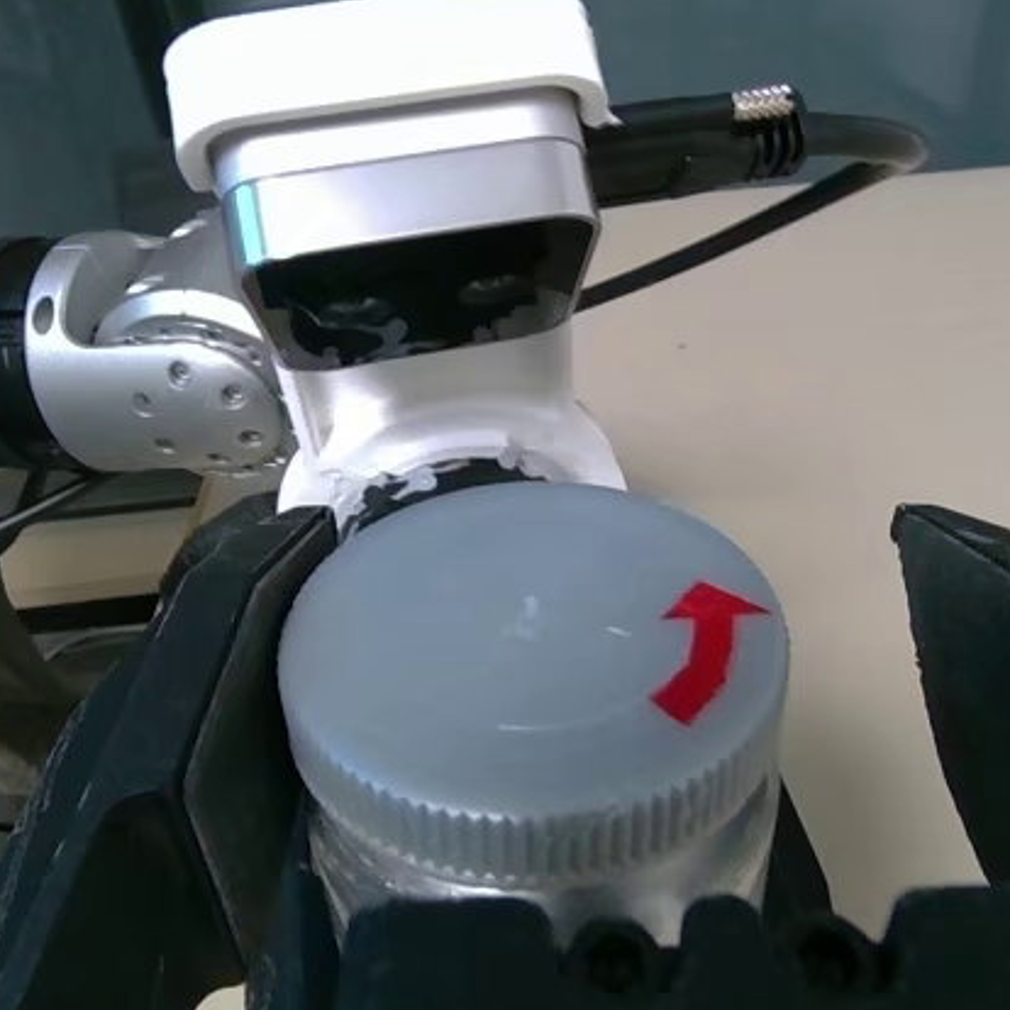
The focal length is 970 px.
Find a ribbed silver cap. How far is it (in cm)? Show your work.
Location: (535, 669)
Edge pixels: (286, 714), (787, 651)
Size in the image = √((787 - 286)² + (714 - 651)²) = 505 px
Actual size ≈ 4.6 cm
Distance = focal length · actual size / size in the image = 970 · 4.6 / 505 = 8.8 cm
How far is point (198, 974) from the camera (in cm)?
8.2
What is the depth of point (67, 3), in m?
0.871
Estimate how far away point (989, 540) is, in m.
0.104
